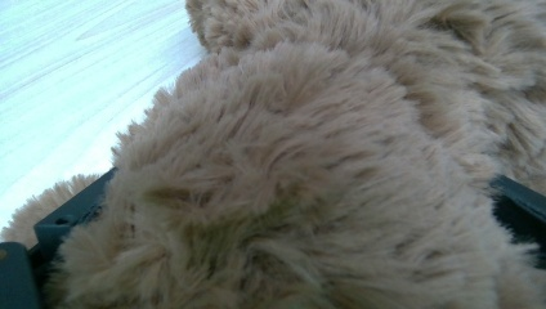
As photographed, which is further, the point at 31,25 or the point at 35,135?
the point at 31,25

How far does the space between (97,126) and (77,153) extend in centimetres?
1.8

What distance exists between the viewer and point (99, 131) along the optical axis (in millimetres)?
156

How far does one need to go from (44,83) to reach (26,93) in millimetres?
11

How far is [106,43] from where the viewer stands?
18.1 centimetres

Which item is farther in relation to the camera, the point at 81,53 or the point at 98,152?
the point at 81,53

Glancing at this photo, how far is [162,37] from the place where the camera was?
0.18 metres

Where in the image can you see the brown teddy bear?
(334, 160)

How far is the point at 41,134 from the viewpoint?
0.15m

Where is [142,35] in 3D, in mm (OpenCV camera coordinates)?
(-86, -79, 185)

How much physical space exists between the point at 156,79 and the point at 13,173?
0.292ft

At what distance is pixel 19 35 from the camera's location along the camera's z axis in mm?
180

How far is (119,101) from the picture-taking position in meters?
0.16

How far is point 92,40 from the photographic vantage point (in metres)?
0.18

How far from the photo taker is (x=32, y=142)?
5.95 inches

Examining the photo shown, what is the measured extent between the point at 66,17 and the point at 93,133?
0.314 feet

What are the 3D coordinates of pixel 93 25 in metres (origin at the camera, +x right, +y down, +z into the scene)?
(-0.120, -0.087, 0.186)

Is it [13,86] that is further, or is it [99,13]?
[99,13]
